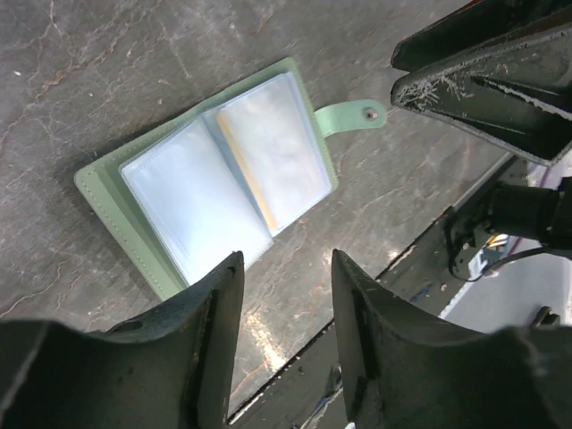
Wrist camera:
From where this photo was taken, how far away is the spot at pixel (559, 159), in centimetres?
Its depth is about 15.7 cm.

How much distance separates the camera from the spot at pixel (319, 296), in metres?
0.296 m or so.

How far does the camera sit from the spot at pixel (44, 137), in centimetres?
It's 16.6 cm away.

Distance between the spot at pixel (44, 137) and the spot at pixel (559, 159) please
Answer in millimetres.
roughly 240 mm

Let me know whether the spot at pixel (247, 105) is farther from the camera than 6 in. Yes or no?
yes

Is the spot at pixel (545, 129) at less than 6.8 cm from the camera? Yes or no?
no

